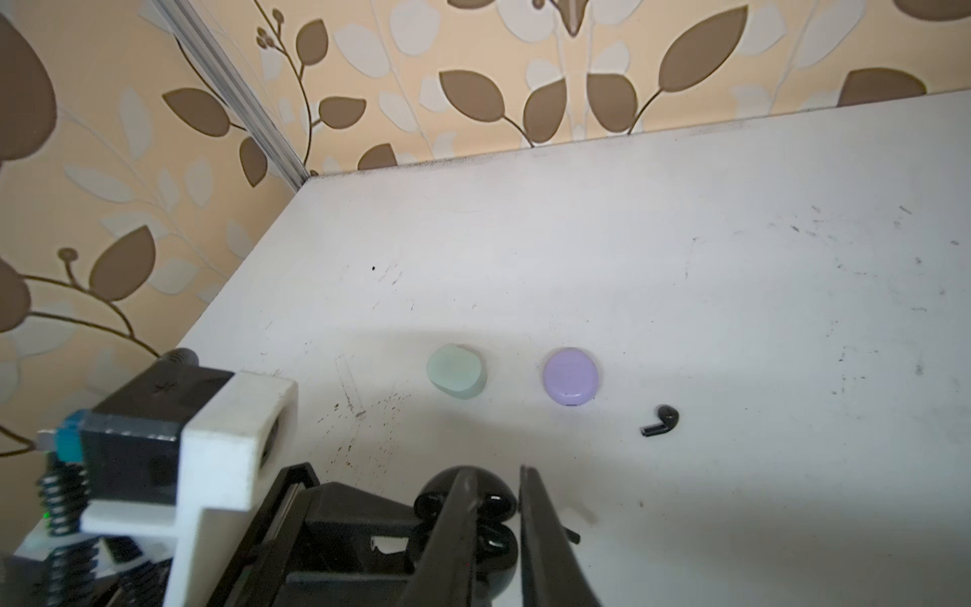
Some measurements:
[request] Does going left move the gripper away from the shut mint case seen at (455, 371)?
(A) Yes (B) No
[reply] (B) No
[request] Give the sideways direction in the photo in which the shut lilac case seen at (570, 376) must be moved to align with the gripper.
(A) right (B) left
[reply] (B) left
